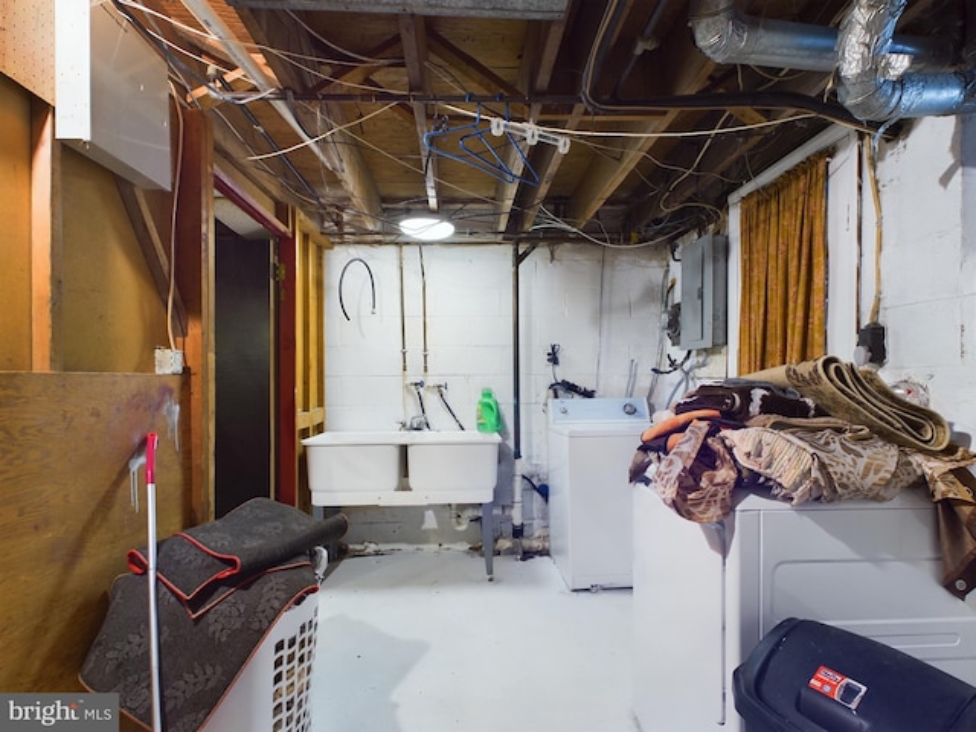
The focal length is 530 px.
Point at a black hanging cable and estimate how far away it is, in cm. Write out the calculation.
Position in the image: (371, 285)
Opposite edges: (348, 319), (357, 256)
Size in pixels = √((357 - 348)² + (319 - 256)²) = 64 px
Physical size ≈ 40.1 cm
Depth = focal length × physical size / size in pixels = 530 × 40.1 / 64 = 332.1 cm
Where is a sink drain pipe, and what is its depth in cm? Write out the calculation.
Position in the image: (516, 401)
Opposite edges: (516, 240), (519, 557)
Size in pixels = √((519 - 516)² + (557 - 240)²) = 317 px
Physical size ≈ 199.5 cm
Depth = focal length × physical size / size in pixels = 530 × 199.5 / 317 = 333.5 cm
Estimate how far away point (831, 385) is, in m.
1.654
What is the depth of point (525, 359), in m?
3.413
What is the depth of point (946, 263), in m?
1.701
